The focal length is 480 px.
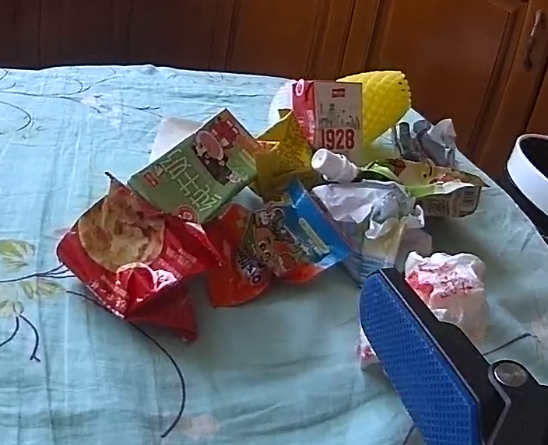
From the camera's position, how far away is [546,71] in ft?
2.505

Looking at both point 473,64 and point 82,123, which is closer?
point 82,123

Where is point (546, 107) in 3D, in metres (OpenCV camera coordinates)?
(0.528, -0.183, 0.789)

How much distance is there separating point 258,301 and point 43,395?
12.6 cm

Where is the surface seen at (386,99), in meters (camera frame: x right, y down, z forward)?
(0.102, -0.103, 0.405)

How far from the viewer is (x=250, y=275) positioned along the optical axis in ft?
0.871

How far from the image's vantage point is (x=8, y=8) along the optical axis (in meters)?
1.231

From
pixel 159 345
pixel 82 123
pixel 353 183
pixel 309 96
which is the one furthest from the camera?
pixel 82 123

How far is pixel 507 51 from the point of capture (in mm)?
804

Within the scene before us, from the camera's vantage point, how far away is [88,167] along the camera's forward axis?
33.2 cm

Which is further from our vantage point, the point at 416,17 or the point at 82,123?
the point at 416,17

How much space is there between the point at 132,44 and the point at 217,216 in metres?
1.592

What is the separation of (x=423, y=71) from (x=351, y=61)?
0.187m

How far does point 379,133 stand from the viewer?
16.60 inches

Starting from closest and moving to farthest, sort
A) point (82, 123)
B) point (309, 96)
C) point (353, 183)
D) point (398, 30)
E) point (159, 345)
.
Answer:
point (159, 345), point (353, 183), point (309, 96), point (82, 123), point (398, 30)

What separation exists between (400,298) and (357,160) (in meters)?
0.271

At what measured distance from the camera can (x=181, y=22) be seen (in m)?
1.413

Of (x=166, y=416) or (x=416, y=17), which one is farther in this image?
(x=416, y=17)

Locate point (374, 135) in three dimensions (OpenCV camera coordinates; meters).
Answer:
(0.091, -0.074, 0.419)

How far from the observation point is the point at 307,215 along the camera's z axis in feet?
0.937

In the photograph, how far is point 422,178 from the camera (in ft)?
1.153

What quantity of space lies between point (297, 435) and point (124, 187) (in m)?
0.146

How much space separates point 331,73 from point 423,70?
0.811ft
